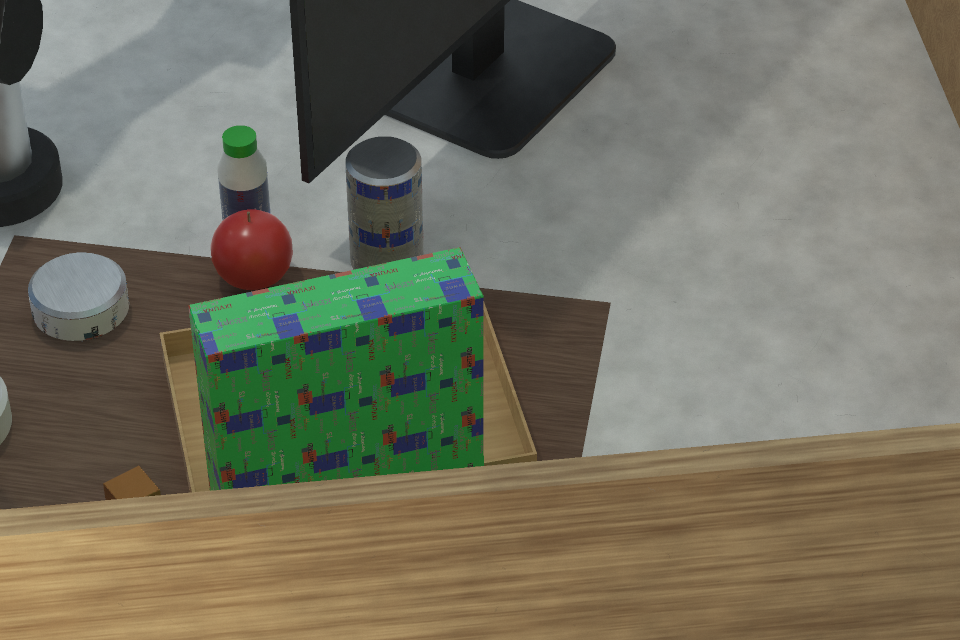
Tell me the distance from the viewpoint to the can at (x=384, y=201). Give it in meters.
around 2.07 metres

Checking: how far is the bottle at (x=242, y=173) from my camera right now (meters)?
around 2.12 metres

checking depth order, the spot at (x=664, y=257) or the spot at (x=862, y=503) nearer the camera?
the spot at (x=862, y=503)

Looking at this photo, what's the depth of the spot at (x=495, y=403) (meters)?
around 2.02 metres

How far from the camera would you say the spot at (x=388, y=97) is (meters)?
around 2.18 metres

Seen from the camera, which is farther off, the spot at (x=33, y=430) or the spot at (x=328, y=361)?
the spot at (x=33, y=430)

